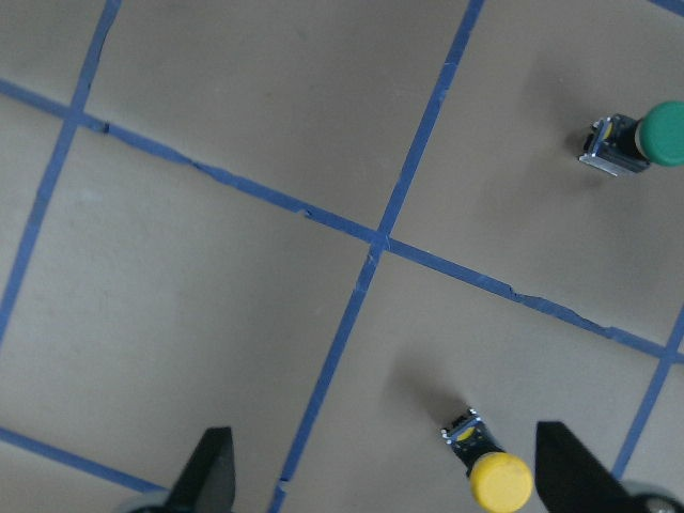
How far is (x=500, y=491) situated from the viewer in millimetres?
303

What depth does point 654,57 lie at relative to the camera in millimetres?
360

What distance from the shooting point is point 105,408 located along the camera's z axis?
0.376 metres

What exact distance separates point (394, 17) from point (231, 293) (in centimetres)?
23.2

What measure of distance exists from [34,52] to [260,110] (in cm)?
16.5

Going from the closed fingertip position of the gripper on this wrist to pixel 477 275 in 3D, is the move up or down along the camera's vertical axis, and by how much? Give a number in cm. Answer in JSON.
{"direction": "up", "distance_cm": 4.4}

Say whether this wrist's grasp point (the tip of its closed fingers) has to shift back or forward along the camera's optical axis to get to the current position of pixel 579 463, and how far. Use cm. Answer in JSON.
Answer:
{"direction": "back", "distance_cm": 4.1}

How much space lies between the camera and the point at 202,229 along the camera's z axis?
36.5 cm

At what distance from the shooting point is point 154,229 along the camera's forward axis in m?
0.365

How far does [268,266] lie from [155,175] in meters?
0.105

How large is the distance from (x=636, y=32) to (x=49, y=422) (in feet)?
1.715

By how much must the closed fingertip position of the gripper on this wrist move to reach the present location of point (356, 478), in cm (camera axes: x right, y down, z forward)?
(-0.2, 11.3, 22.3)

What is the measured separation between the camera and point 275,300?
1.217 ft

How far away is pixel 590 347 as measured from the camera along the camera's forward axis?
37.7 centimetres

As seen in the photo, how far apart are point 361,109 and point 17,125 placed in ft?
0.815

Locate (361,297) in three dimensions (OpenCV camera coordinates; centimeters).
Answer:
(1.3, 3.1, 37.2)

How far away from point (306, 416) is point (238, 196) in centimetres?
17.3

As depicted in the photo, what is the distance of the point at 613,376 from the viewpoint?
0.380m

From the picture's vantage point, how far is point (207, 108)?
1.176 feet

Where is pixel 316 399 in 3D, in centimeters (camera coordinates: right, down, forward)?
(-2.1, 10.8, 37.8)

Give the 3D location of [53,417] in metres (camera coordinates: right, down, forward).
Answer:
(-0.220, 0.122, 0.375)

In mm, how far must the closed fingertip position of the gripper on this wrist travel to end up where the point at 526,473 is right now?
190
